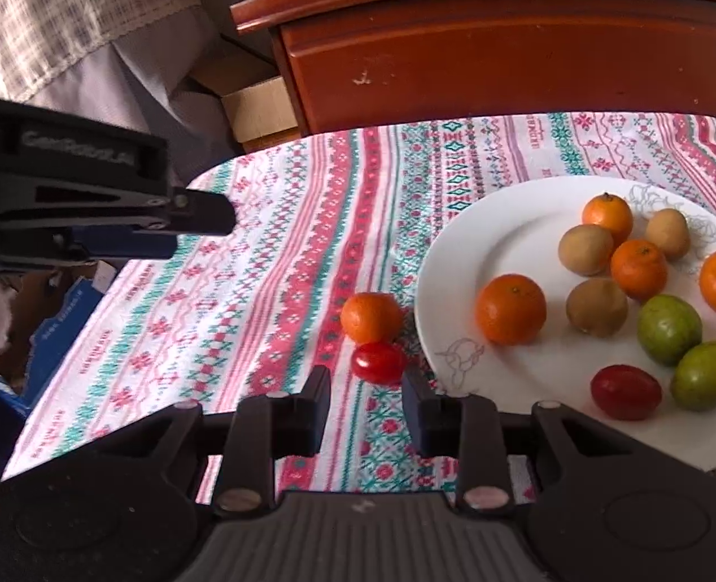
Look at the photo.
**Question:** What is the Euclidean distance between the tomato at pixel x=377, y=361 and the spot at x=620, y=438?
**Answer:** 0.12 m

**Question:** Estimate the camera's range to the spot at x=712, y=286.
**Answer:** 0.15 m

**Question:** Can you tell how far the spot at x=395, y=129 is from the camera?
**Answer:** 0.34 m

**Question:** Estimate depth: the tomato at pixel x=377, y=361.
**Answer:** 0.18 m

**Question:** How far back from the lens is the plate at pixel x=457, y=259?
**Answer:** 0.22 m

